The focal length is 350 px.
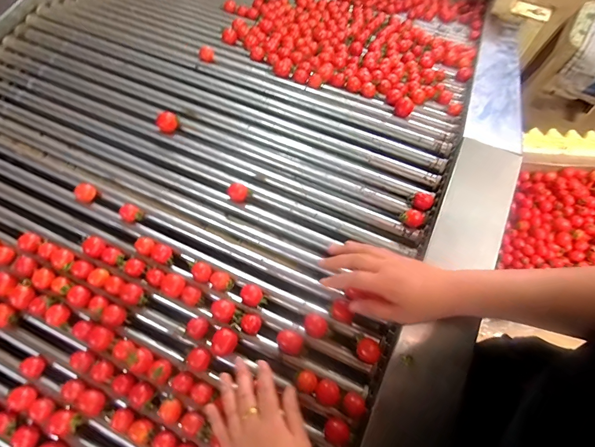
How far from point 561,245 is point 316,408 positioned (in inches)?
29.90

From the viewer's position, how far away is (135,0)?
0.77 metres

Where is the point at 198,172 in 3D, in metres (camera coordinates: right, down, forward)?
(-0.153, -0.079, 0.541)

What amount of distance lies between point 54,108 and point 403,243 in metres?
0.61

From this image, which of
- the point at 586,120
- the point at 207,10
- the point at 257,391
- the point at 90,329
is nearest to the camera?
the point at 257,391

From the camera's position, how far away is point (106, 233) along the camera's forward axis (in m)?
0.51

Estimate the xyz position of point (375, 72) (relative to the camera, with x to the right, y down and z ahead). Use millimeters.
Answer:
(145, -280, 646)

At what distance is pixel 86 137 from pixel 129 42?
21.7 cm

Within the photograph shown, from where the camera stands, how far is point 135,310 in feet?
1.51

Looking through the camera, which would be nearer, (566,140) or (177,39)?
(177,39)

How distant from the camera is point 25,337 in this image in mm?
454

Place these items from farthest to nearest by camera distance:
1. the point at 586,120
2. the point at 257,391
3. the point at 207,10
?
1. the point at 586,120
2. the point at 207,10
3. the point at 257,391

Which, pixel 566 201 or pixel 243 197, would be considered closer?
pixel 243 197

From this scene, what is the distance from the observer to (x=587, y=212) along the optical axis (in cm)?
82.2

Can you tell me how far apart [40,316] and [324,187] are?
1.371ft

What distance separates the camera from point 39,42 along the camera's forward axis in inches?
25.57

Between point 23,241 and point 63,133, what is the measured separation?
0.19 metres

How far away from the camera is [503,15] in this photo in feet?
2.94

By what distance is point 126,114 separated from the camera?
58.7 cm

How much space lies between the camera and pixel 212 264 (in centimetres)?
48.4

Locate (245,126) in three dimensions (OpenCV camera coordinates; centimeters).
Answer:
(-8.5, -15.9, 57.1)

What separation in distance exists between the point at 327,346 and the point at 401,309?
0.11m
